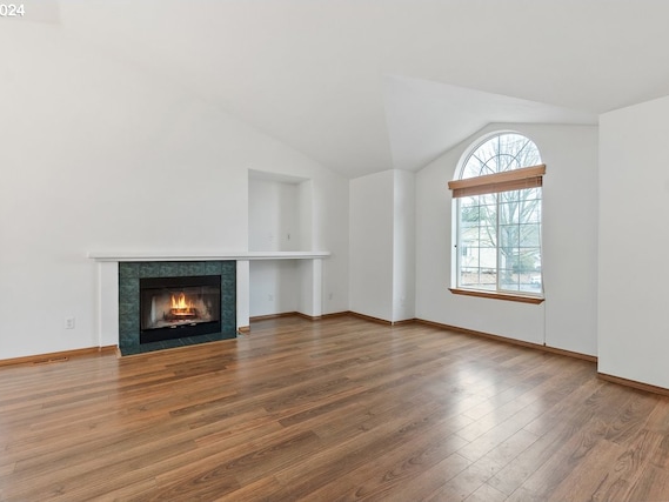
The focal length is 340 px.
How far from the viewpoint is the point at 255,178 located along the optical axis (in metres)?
5.30

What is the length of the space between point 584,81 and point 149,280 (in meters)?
4.73

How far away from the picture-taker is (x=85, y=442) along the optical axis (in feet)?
6.69

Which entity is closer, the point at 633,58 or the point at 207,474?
the point at 207,474

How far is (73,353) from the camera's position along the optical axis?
3701 mm

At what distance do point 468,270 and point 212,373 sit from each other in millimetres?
3485

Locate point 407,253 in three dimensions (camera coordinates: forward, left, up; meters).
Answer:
(5.22, -1.14, -0.04)

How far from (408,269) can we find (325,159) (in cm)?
217

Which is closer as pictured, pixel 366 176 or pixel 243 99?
pixel 243 99

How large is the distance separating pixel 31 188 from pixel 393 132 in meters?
3.92

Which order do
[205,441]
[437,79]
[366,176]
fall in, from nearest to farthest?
[205,441]
[437,79]
[366,176]

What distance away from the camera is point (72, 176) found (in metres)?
3.70

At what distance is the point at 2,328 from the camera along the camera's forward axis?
3.41 meters

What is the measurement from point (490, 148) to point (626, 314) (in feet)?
8.33

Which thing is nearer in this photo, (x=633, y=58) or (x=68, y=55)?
(x=633, y=58)

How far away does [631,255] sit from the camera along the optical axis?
9.01ft

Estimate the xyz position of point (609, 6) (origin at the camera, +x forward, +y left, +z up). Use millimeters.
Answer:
(1974, -1657, 1471)

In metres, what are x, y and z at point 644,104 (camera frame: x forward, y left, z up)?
(2.66, -2.53, 1.20)

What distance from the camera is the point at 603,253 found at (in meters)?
2.92

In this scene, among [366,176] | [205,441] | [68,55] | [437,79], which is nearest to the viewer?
[205,441]

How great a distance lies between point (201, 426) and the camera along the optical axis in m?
2.21

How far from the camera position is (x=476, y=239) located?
457 centimetres

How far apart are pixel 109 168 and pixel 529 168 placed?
4.78 m
